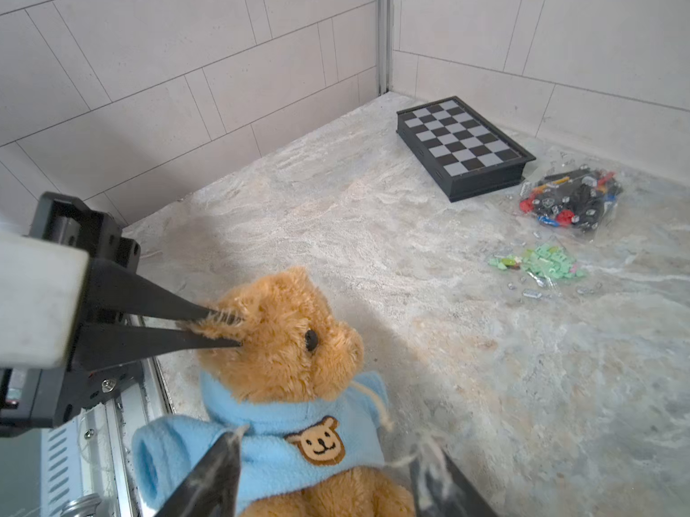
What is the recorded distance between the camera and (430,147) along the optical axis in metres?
0.543

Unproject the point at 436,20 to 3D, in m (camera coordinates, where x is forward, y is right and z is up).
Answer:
(0.678, 0.183, 0.459)

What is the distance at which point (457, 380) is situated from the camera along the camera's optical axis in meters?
0.318

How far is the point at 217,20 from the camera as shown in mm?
568

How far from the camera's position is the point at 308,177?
0.595 meters

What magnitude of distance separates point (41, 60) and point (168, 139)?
0.198 meters

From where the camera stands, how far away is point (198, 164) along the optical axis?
2.164ft

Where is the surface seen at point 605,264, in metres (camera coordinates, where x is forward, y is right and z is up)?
(0.397, 0.312, -0.009)

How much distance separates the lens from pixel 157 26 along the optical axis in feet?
1.695

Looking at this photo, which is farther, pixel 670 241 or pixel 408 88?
pixel 408 88

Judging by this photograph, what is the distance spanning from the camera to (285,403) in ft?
0.601

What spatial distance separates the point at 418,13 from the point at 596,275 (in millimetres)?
618

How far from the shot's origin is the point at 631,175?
1.635ft

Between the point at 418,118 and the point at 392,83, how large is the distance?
0.948 feet

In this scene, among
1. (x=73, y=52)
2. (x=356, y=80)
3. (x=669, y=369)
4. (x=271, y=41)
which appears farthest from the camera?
(x=356, y=80)

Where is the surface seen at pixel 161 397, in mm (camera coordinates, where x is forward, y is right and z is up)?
(331, -218, -154)

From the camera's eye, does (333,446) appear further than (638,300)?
No

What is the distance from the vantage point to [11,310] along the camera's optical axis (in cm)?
8.2

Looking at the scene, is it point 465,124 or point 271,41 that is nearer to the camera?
point 465,124

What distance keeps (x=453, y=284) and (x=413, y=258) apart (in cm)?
6.3

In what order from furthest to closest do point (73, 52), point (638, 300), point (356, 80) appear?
point (356, 80)
point (73, 52)
point (638, 300)

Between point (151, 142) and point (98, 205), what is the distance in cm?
16.0

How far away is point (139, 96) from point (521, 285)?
0.685 meters
